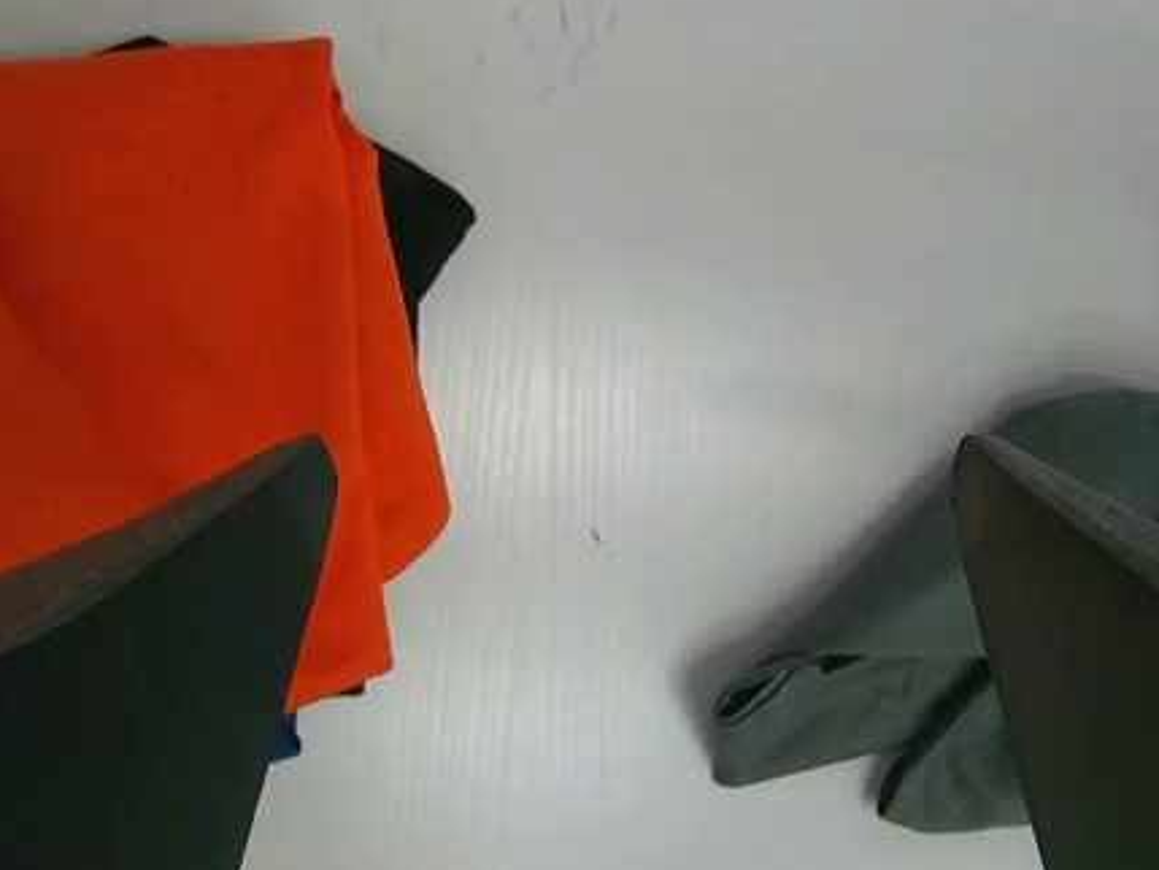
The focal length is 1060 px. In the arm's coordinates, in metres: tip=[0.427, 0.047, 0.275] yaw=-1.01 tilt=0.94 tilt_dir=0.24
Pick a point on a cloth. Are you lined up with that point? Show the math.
Cloth: at (879, 674)
Spot straight below the gripper: (392, 385)
Error right in the image ≈ 0.221 m
Error up in the image ≈ -0.135 m
Image right, in the arm's axes = (cos(yaw), sin(yaw)) = (cos(-1.01), sin(-1.01)) = (0.532, -0.847)
Image up, in the arm's axes = (-sin(yaw), cos(yaw)) = (0.847, 0.532)
Move = error right * image right + error up * image up = 0.221 * (0.532, -0.847) + (-0.135) * (0.847, 0.532) = (0.003, -0.259) m
New position = tip + move = (0.427, 0.047) + (0.003, -0.259) = (0.430, -0.212) m
Length of the move = sqrt(0.003^2 + (-0.259)^2) = 0.259 m
Lined up (within 0.02 m)? 0.259 >= 0.02, so no
